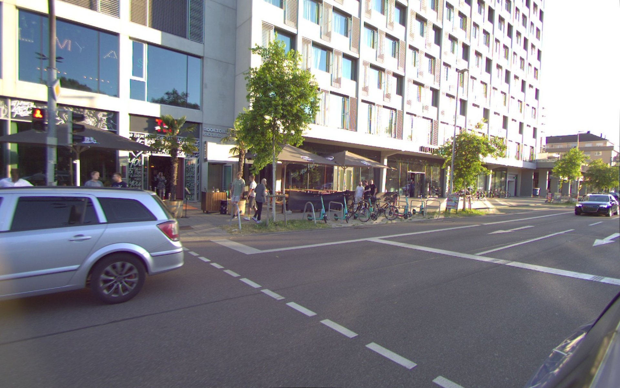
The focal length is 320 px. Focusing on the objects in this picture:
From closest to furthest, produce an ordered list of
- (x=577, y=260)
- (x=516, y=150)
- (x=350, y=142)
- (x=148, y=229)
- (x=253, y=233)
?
1. (x=148, y=229)
2. (x=577, y=260)
3. (x=253, y=233)
4. (x=350, y=142)
5. (x=516, y=150)

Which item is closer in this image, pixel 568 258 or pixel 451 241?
pixel 568 258

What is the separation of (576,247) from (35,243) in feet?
37.8

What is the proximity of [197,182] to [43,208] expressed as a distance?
14372mm

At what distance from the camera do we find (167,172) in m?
25.3

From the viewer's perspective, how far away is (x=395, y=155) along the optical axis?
30.3m

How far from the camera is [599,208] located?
68.9 ft

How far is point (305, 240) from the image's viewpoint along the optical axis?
937 cm

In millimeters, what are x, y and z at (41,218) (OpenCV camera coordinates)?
(-3123, 322, 3781)

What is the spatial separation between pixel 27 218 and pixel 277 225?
8.13 meters

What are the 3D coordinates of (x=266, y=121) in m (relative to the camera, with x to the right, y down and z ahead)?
(-1.63, -2.71, 13.16)

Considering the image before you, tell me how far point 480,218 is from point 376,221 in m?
6.58

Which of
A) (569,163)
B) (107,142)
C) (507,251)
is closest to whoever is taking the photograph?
(507,251)

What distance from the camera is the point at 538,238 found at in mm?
10192

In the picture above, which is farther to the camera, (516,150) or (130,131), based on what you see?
(516,150)

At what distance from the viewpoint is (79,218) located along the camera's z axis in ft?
13.2

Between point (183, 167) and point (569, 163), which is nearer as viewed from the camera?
point (183, 167)

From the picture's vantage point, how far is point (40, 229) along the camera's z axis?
379 cm

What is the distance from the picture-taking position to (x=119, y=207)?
4284mm

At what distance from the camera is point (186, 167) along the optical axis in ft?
69.3

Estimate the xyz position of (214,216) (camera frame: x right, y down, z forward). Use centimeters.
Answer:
(-381, 104, 1333)

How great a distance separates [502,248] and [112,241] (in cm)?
873

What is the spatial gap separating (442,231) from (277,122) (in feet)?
24.1
